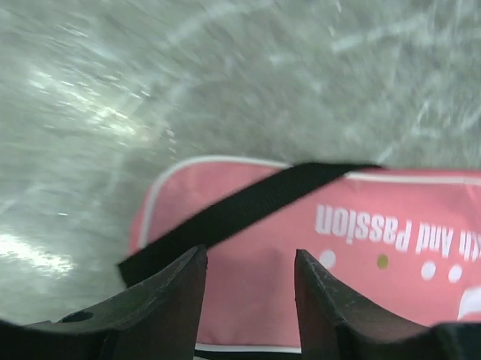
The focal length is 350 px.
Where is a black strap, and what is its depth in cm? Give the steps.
Pixel: (239, 208)
Endpoints: (118, 269), (344, 162)
Size in pixels = √((344 - 118)² + (269 - 162)²) = 250 px
Actual size ≈ 13.3 cm
Depth = focal length · actual size / size in pixels = 350 · 13.3 / 250 = 18.6 cm
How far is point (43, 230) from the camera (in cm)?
16.6
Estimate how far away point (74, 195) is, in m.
0.169
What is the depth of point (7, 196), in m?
0.159
